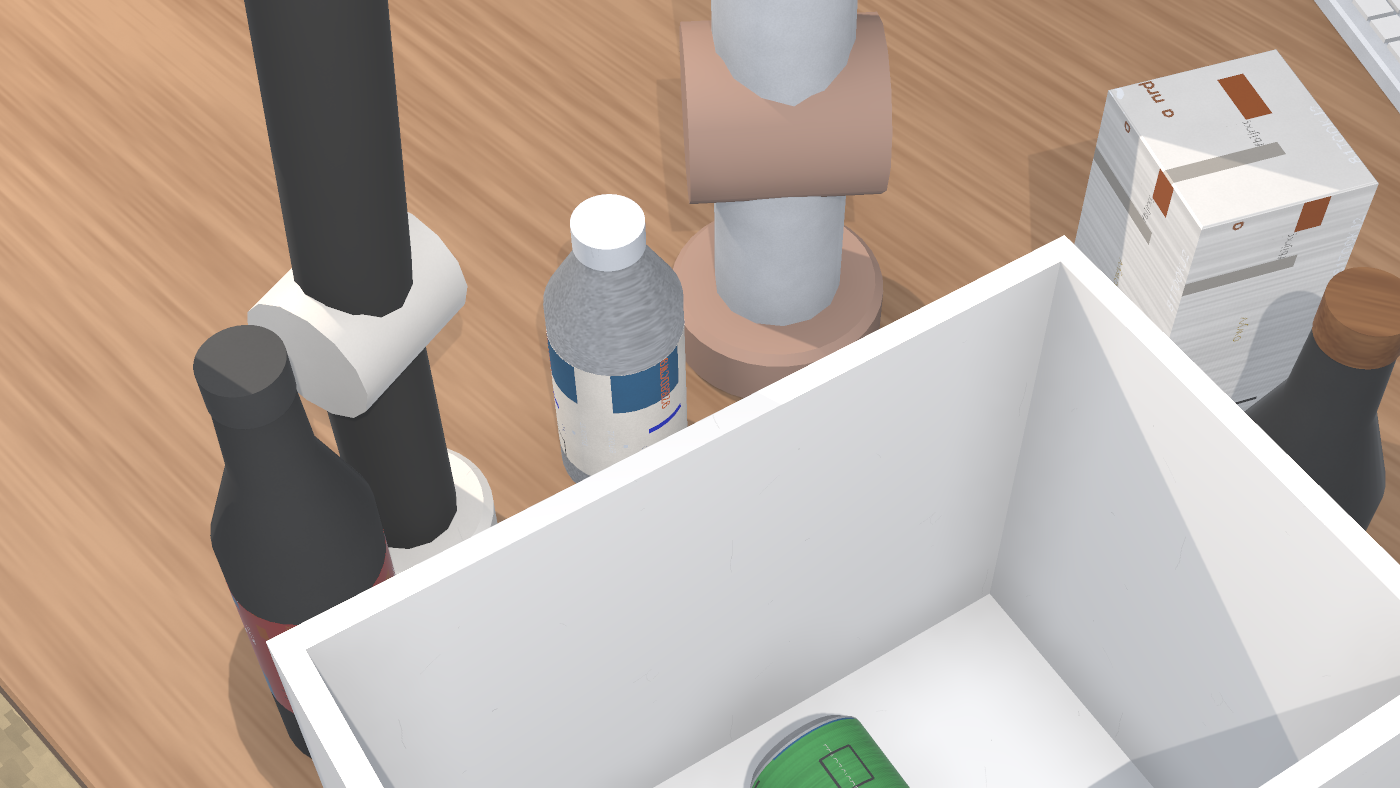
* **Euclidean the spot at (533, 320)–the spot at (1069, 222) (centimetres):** 28
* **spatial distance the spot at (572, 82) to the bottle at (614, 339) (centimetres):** 30
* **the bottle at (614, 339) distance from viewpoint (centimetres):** 75
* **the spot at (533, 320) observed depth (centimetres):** 91
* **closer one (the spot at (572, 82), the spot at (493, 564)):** spot at (493, 564)
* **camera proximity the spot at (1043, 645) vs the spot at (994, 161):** spot at (1043, 645)
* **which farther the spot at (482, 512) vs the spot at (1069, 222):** spot at (1069, 222)
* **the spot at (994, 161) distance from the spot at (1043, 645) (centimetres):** 30
